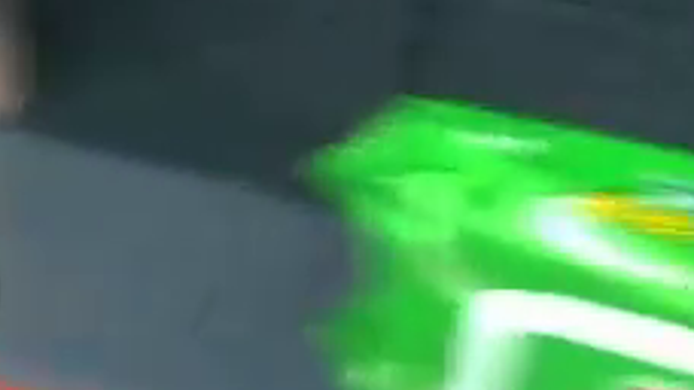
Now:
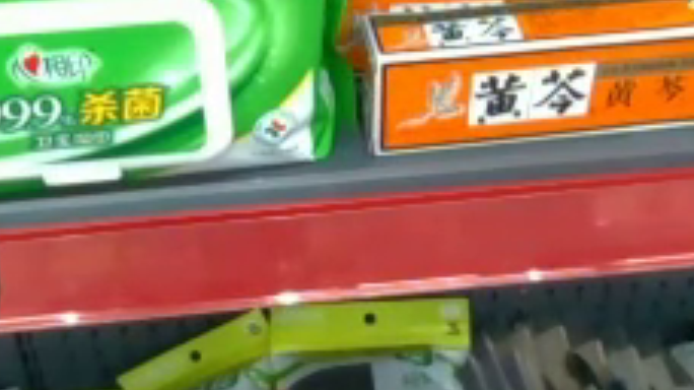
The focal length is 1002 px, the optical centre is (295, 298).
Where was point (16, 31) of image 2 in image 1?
[648, 356]
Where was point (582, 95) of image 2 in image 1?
out of view
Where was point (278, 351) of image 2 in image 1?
out of view
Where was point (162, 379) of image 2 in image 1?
out of view
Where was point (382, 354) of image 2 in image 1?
out of view
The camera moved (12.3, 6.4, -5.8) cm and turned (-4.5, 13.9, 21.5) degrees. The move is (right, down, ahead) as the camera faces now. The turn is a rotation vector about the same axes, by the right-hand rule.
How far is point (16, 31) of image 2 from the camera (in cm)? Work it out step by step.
In image 1: (648, 356)
Lens distortion: small
With the camera's turn undone = (648, 356) rotated by (4.5, -13.9, -21.5) degrees = (380, 195)
Disparity in x = 380 - 16 = 364 px
Pixels from centre = 380 - 295 = 85 px
Depth = (focal length · move right - pixels from centre · move ahead) / disparity = (1002 · 12.3 - 85 · (-5.8)) / 364 = (12324.6 - (-493)) / 364 = 12817.6 / 364 = 35.2 cm
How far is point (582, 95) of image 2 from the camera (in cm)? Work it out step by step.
In image 1: out of view, so can't triangulate
Depth ≈ 42.1 cm
